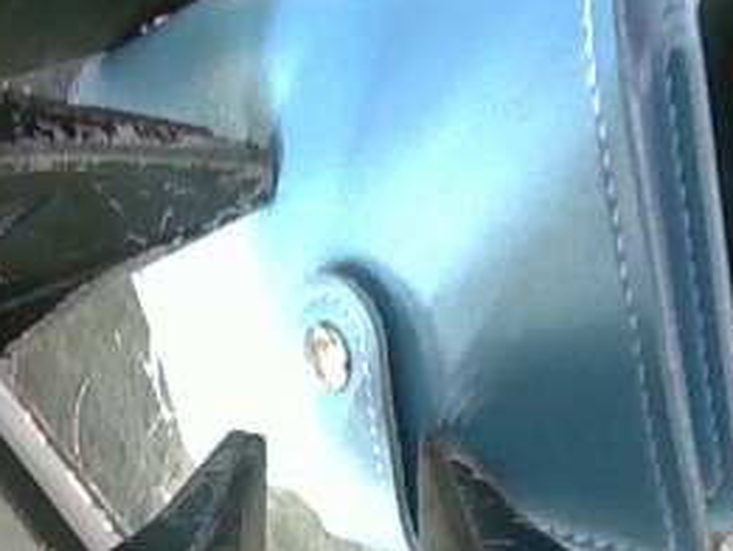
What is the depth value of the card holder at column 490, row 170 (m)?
0.127
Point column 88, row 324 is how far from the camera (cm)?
24.1
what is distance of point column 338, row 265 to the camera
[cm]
15.1
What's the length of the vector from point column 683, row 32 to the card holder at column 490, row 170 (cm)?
2.6
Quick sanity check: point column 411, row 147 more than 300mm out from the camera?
No.
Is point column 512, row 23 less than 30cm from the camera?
Yes.
